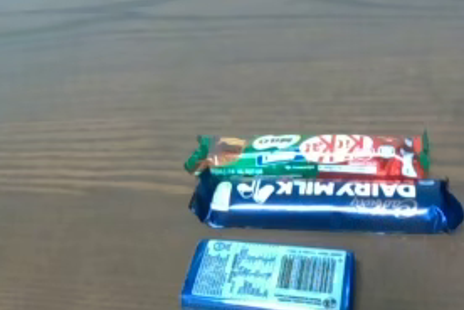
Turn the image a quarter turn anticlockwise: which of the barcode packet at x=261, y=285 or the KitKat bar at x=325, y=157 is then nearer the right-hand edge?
the barcode packet
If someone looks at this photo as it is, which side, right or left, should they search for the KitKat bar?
right
